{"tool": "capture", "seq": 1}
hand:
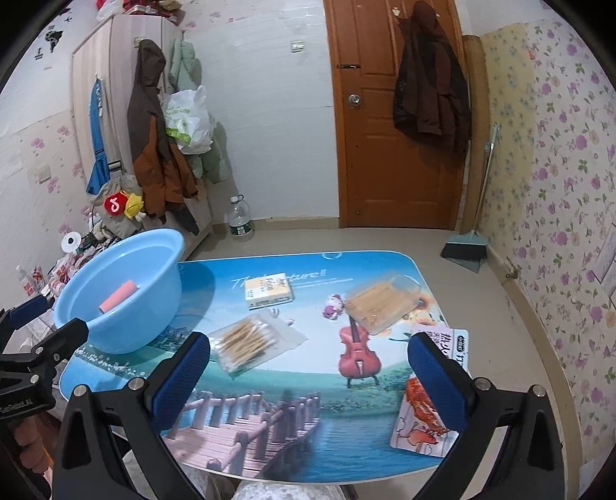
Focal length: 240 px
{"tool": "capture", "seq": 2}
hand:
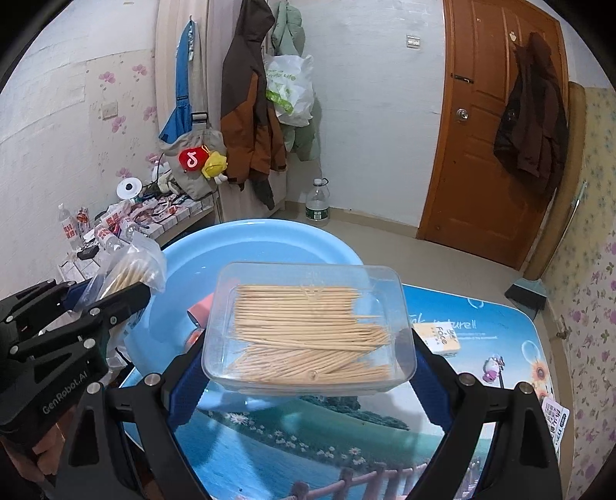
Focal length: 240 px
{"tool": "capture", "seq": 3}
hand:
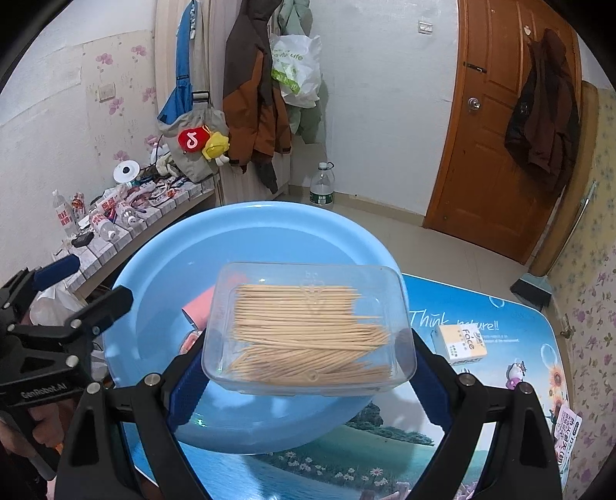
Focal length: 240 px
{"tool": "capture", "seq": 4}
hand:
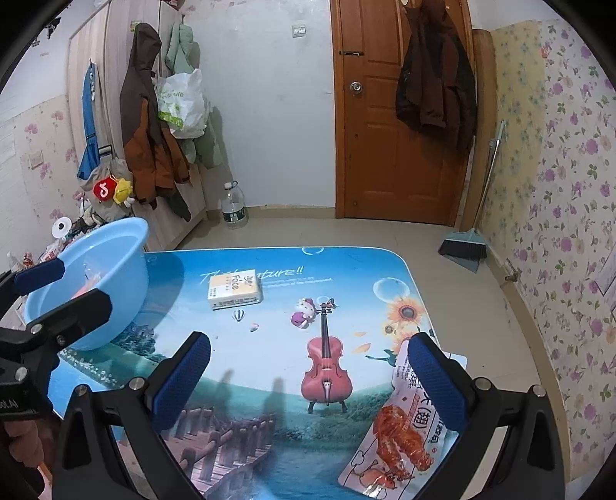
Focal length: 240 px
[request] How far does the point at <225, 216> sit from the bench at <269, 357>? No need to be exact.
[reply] 59 inches
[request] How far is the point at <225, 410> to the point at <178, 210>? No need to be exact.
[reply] 56 inches
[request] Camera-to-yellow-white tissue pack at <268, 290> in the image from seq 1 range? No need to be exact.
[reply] 13 inches
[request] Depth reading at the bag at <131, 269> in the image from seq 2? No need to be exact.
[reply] 5 inches
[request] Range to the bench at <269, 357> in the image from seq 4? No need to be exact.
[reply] 9 inches
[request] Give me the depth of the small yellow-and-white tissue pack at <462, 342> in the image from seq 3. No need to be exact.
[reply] 8 inches
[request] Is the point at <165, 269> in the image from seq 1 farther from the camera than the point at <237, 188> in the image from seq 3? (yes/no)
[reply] no
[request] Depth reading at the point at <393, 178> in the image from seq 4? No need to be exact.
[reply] 56 inches
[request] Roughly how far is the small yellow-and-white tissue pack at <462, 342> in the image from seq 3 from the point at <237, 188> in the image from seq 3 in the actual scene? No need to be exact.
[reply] 46 inches
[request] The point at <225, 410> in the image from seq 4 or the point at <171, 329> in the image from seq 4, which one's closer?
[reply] the point at <225, 410> in the image from seq 4
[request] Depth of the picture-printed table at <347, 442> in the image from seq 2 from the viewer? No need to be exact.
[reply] 7 inches
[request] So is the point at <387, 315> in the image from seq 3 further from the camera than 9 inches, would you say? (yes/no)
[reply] no
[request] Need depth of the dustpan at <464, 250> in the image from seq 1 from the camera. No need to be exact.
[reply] 47 inches
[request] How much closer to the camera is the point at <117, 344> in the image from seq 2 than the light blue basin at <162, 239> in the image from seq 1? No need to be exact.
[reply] 9 inches
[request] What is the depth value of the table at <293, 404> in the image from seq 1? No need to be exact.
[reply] 8 inches
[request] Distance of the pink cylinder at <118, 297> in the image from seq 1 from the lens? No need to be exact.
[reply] 13 inches
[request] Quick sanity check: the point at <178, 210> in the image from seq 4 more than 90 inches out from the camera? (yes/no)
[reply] no
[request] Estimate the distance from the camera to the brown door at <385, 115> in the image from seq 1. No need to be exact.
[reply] 47 inches
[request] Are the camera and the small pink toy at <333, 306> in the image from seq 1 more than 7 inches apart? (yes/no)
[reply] yes
